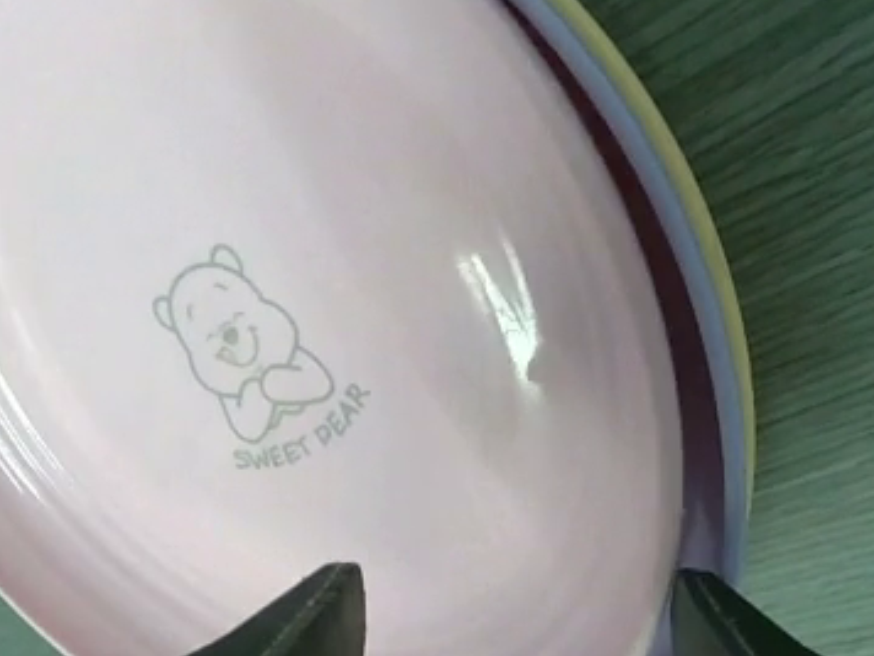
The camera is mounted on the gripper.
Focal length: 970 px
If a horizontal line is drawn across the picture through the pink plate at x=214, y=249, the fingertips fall below it.
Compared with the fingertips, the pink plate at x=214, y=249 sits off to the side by 58 millimeters to the left.
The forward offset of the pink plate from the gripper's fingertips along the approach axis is 66 millimeters.
